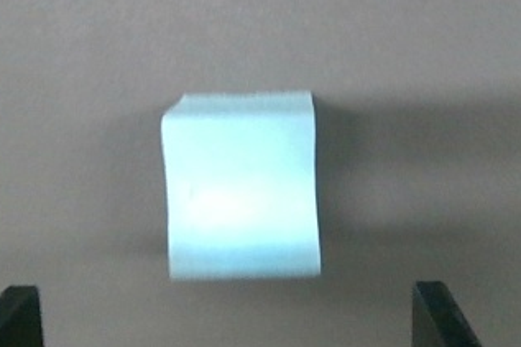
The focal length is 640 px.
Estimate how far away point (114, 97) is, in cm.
29.3
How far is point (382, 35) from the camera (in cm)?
28.8
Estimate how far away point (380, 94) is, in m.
0.29
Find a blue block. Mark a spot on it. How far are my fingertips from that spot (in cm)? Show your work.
Where the fingertips would meet: pixel (229, 325), depth: about 16.4 cm
Blue block: pixel (237, 150), depth: about 23.5 cm
Ahead = object depth - fingertip depth = 23.5 - 16.4 = 7.1 cm
Right of the fingertips: about -0.2 cm
Down from the fingertips: about -3.8 cm
Distance = sqrt(ahead^2 + right^2 + down^2) = sqrt(7.1^2 + (-0.2)^2 + (-3.8)^2) = 8.1 cm
